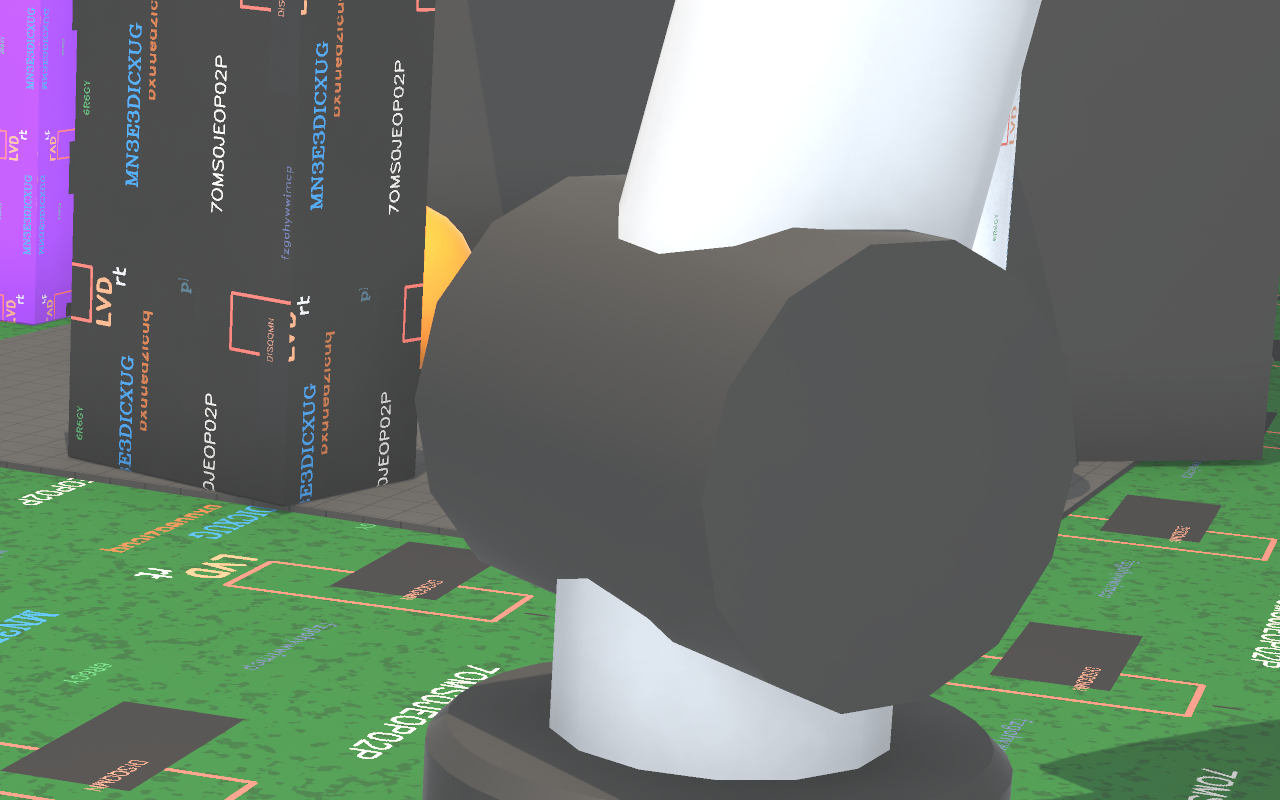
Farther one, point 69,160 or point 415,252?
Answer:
The more distant is point 69,160.
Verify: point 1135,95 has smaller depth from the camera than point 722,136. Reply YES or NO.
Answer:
NO.
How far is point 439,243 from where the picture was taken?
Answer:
Approximately 111.2 centimeters.
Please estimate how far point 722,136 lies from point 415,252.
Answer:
Looks like 39.1 centimeters.
